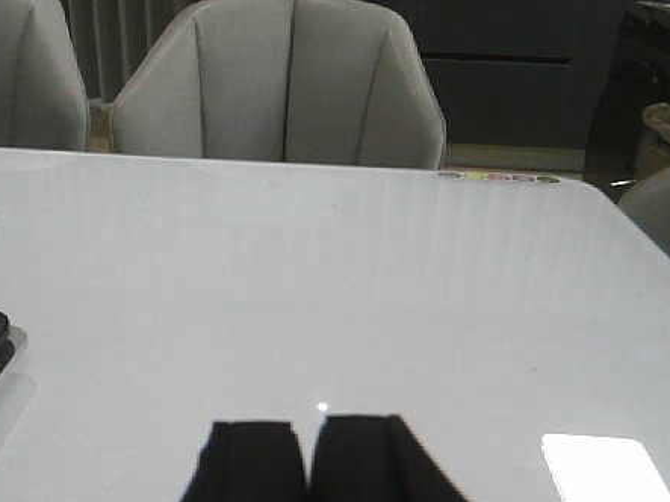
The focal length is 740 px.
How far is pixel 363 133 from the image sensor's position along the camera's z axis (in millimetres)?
1137

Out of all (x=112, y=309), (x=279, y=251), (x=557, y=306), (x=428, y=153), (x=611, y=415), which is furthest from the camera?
(x=428, y=153)

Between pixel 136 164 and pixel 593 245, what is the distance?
0.499m

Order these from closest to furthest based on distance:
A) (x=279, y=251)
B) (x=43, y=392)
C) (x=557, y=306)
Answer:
(x=43, y=392), (x=557, y=306), (x=279, y=251)

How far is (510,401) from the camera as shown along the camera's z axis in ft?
1.544

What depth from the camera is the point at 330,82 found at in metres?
1.145

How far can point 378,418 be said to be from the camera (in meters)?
0.111

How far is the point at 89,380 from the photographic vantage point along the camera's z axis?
1.479ft

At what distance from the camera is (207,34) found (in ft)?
3.727

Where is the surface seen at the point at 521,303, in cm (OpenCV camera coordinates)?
(14.6, 4.1, 59.8)

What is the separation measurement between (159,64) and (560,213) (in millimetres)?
626

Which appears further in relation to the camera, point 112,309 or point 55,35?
point 55,35

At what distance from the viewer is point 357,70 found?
1131 mm

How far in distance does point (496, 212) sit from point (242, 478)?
2.351 ft

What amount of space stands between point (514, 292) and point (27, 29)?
2.783 ft

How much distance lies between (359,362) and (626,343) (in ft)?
0.659

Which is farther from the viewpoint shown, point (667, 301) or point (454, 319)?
point (667, 301)

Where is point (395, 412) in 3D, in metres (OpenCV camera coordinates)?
(0.036, 0.097, 0.450)

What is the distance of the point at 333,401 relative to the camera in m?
0.454

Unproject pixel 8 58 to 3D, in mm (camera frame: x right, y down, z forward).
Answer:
(-491, -290, 1108)

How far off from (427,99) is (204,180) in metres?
0.395

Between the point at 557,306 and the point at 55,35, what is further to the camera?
the point at 55,35

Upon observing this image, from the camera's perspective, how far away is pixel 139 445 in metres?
0.400
